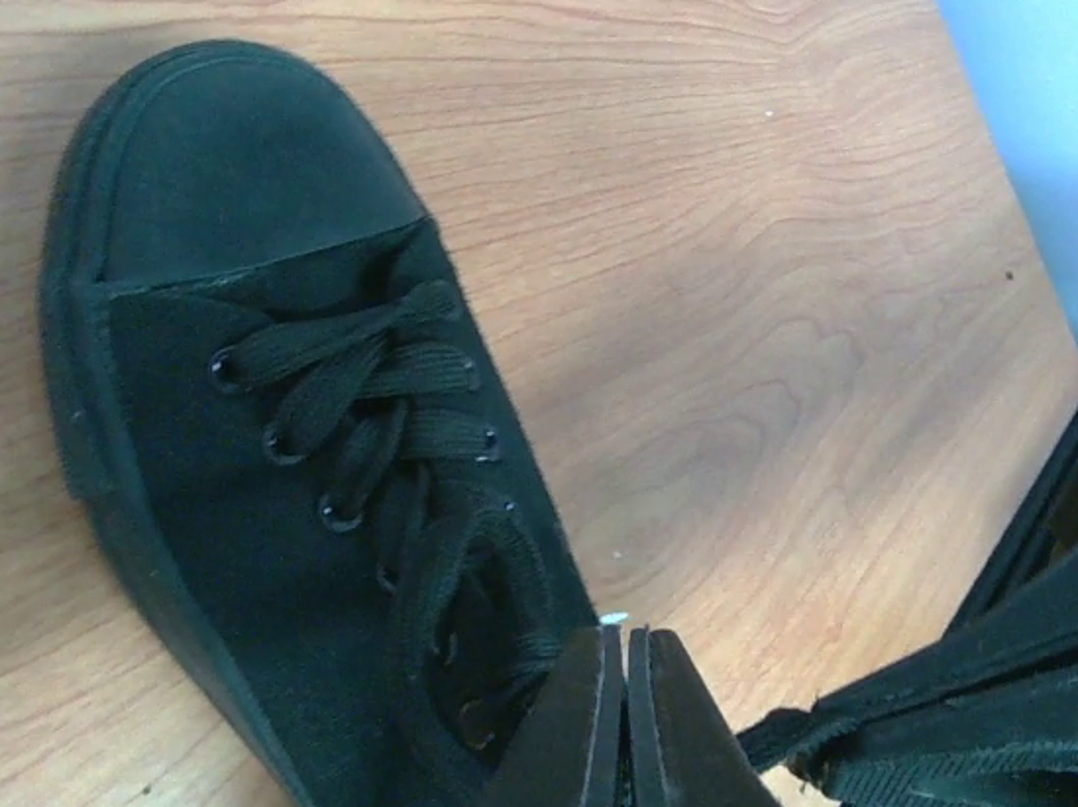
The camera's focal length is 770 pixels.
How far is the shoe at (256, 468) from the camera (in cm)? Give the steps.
Real size ~ 8.4 cm
Edge pixels: (99, 535), (494, 369)
Size in pixels = sqrt((494 - 99)**2 + (535 - 369)**2) = 428 px
Distance from the camera = focal length * real size / size in pixels = 770 * 8.4 / 428 = 15.1 cm
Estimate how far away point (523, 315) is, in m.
0.240
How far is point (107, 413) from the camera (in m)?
0.138
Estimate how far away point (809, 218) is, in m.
0.361
